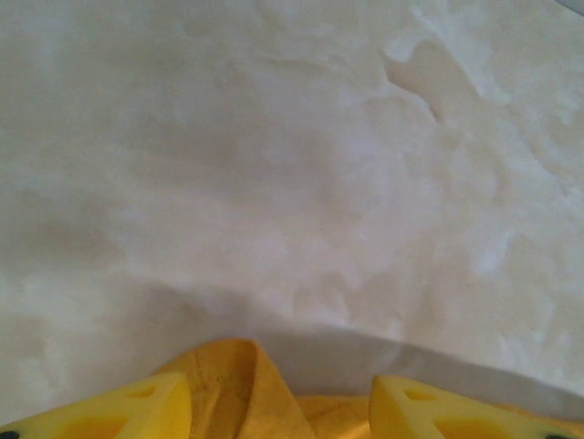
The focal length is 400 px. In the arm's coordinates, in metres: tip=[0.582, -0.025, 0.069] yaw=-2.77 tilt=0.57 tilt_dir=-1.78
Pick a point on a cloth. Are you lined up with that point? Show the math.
Cloth: at (261, 437)
Going straight down, the gripper lands at: (244, 358)
Gap right in the picture ≈ 0.001 m
Gap up in the picture ≈ -0.019 m
Picture right, in the arm's axes = (cos(yaw), sin(yaw)) = (cos(-2.77), sin(-2.77)) = (-0.932, -0.363)
Picture up, in the arm's axes = (-sin(yaw), cos(yaw)) = (0.363, -0.932)
Move = gap right × picture right + gap up × picture up = 0.001 × (-0.932, -0.363) + (-0.019) × (0.363, -0.932) = (-0.008, 0.017) m
Goal = tip + move = (0.582, -0.025) + (-0.008, 0.017) = (0.574, -0.008) m
Distance to move = √((-0.008)² + 0.017²) = 0.019 m
Lined up (within 0.02 m)? 0.019 < 0.02, so yes
